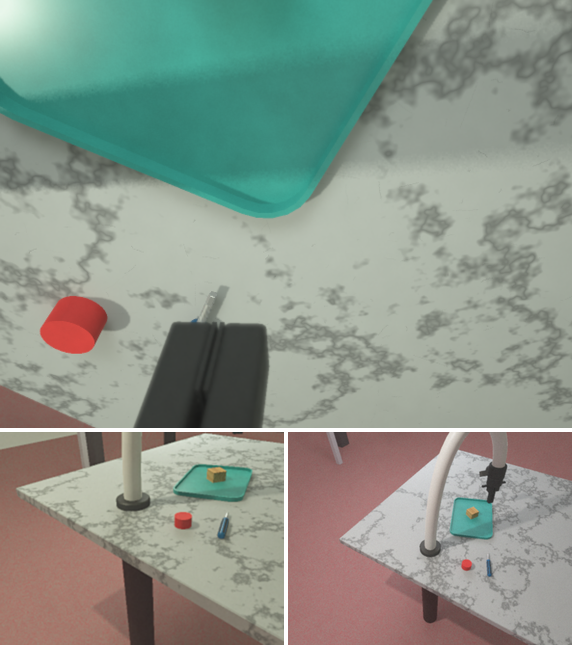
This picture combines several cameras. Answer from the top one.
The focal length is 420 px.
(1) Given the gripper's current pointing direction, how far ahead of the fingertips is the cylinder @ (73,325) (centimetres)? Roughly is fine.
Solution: 13 centimetres
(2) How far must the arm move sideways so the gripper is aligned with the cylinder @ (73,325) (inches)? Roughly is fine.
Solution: Left 6 inches
